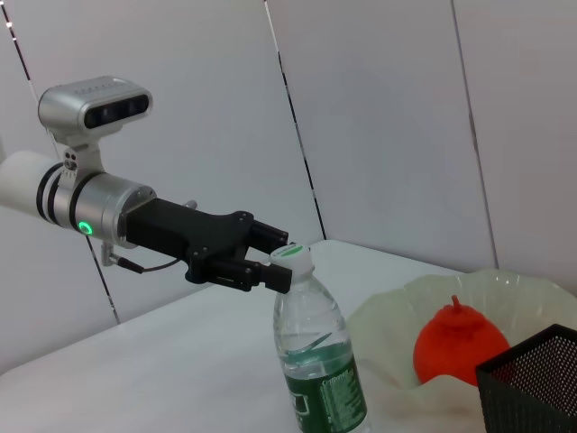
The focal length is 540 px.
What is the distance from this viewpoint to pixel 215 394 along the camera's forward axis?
0.601 metres

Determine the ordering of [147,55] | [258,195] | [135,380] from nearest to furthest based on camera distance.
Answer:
1. [135,380]
2. [147,55]
3. [258,195]

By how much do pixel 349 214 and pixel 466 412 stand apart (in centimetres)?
52.2

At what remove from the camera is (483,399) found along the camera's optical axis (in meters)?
0.335

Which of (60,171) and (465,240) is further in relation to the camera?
(465,240)

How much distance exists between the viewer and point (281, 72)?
968 millimetres

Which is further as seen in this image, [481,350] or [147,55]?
[147,55]

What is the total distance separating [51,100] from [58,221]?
103mm

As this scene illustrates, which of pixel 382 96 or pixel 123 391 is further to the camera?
pixel 382 96

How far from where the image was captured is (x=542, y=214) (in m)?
0.616

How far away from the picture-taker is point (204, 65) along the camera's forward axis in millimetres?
908

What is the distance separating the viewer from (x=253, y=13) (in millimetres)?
933

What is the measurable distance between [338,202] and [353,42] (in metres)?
0.289

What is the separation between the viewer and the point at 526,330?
0.533 meters

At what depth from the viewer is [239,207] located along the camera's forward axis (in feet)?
3.175

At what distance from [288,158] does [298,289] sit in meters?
0.594

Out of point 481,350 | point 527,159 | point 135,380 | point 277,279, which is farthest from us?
point 135,380

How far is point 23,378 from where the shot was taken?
777 millimetres

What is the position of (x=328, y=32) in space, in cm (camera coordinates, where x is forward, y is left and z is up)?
(82.8, -5.1, 28.0)

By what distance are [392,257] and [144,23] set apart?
1.751ft

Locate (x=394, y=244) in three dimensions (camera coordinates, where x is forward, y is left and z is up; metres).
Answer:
(0.877, -0.160, -0.044)

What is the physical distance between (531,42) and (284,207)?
54.3cm

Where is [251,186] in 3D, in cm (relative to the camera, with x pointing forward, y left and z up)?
(97.2, 7.8, 5.6)
